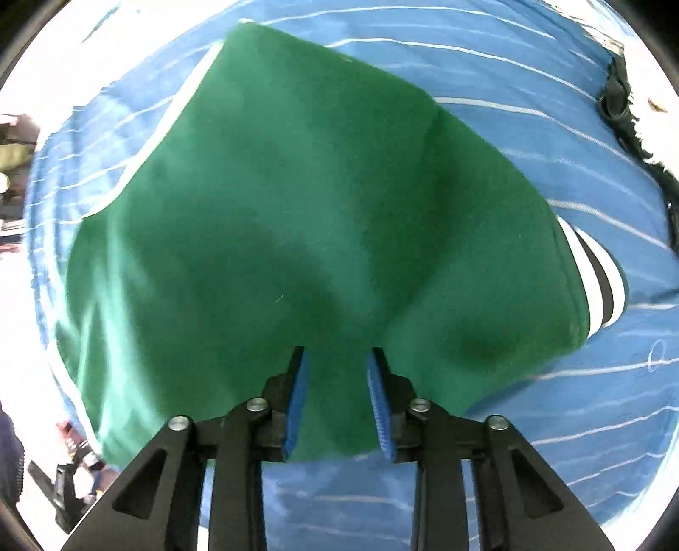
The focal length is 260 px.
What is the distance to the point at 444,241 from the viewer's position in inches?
4.73

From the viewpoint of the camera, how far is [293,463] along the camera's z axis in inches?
5.70

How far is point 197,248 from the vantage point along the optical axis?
0.481ft

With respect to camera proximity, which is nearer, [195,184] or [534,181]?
[534,181]

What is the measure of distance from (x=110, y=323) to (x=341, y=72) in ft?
0.847

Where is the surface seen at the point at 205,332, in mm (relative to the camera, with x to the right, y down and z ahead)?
(-81, 28, 148)

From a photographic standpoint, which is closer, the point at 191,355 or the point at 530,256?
the point at 530,256

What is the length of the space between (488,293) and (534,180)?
6.6 centimetres

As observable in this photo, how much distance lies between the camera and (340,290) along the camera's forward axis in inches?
5.12

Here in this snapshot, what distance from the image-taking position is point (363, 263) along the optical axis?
0.126 m

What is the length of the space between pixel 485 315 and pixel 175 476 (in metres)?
0.139

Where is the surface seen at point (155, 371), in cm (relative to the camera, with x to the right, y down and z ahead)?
(-13.3, 6.2, 15.3)

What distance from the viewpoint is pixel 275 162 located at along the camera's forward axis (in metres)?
0.133

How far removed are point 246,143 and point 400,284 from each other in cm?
12.0

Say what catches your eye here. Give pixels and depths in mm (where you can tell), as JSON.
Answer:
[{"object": "black fuzzy strap", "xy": [632, 123]}, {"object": "green garment", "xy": [297, 212], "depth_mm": 133}, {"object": "blue striped cloth", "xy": [552, 424]}, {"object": "striped band", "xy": [599, 280]}]

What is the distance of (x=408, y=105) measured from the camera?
11.8 centimetres

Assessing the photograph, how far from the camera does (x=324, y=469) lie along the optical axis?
0.143 meters
